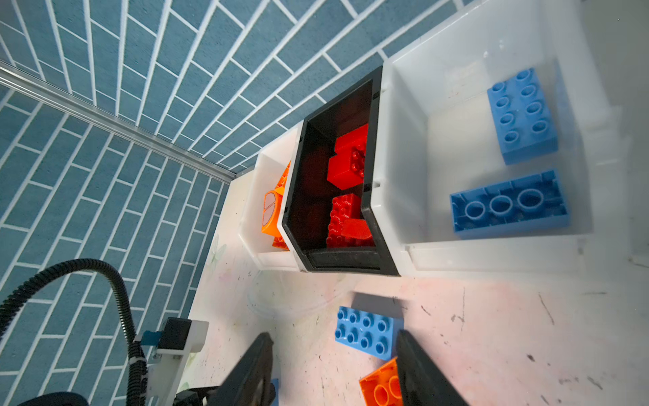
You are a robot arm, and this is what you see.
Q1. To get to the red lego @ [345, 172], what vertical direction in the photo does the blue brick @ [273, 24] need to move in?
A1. down

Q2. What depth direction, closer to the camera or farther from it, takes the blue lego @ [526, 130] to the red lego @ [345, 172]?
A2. farther

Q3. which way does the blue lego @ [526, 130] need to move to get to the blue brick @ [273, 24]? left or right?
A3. left

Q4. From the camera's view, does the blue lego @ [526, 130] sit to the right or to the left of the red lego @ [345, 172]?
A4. right

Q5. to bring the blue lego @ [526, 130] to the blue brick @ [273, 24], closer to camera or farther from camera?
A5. farther

